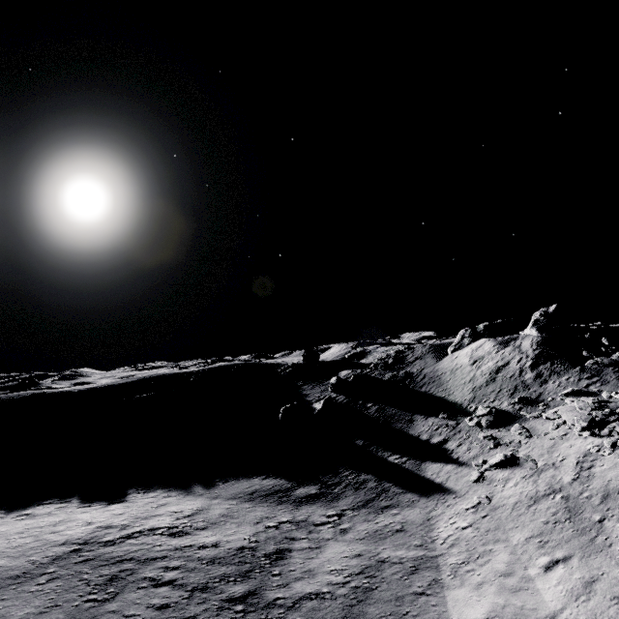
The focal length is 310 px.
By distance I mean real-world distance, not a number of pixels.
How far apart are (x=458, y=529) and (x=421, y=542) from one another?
2199 mm

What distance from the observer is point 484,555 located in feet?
48.5

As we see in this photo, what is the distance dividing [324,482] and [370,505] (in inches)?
185

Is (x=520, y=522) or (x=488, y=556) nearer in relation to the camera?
(x=488, y=556)

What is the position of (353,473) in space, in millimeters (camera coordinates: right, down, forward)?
(3501, 13044, 24625)

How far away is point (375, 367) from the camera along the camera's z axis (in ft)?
146

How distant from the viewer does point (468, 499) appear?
1888cm

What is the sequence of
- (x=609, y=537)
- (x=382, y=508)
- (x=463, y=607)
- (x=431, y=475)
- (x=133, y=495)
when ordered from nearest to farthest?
(x=463, y=607) < (x=609, y=537) < (x=382, y=508) < (x=431, y=475) < (x=133, y=495)

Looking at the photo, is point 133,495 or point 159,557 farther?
point 133,495

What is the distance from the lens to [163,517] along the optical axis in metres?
20.1

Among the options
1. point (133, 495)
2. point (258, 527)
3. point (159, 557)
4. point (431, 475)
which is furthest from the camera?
point (133, 495)

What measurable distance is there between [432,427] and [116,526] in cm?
2480

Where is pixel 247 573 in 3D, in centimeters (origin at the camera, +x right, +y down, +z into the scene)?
(-297, 1253, 1471)

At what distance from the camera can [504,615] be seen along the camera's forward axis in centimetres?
1155

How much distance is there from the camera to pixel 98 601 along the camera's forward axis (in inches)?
515

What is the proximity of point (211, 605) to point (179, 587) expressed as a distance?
2.06 metres

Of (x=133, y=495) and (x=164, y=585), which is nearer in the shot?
(x=164, y=585)

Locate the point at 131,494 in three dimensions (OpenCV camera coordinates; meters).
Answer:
(-14.04, 14.57, 24.34)

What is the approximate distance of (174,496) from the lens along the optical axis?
23.6m

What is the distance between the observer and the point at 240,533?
1808 cm

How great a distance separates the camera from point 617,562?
12.2 m

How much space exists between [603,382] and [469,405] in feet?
31.7

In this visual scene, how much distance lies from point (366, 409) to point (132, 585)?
25.0m
